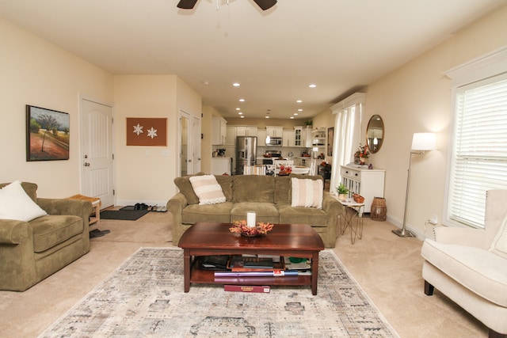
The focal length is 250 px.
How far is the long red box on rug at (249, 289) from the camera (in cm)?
210.7
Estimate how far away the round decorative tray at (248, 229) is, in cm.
226.0
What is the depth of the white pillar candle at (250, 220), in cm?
228.7
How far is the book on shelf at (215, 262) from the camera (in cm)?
229.9
